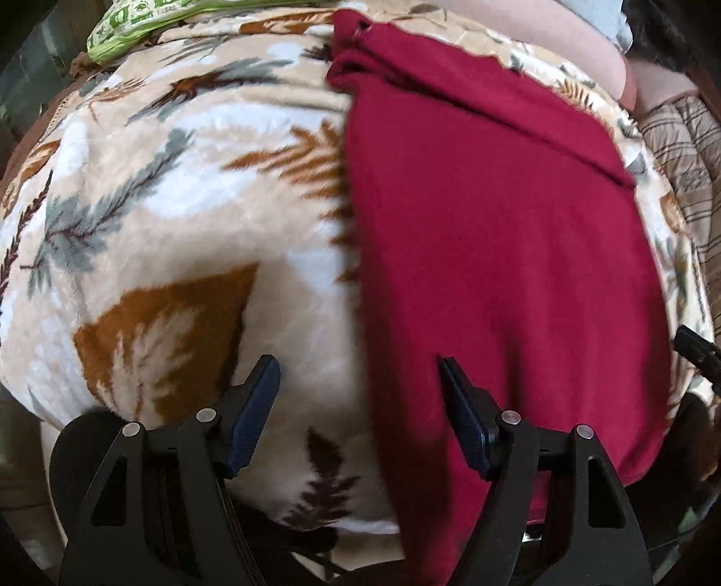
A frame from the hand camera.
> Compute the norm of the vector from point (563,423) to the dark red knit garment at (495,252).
Roughly 10.5 centimetres.
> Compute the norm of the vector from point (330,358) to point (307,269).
Roughly 4.3 centimetres.
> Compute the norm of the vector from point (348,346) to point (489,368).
Roughly 6.8 centimetres.
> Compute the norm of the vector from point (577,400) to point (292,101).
Roughly 28.1 centimetres.
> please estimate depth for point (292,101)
Roughly 17.1 centimetres.
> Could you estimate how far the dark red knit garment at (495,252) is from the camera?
Roughly 13.9 centimetres.
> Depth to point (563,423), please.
Roughly 11.0 centimetres.
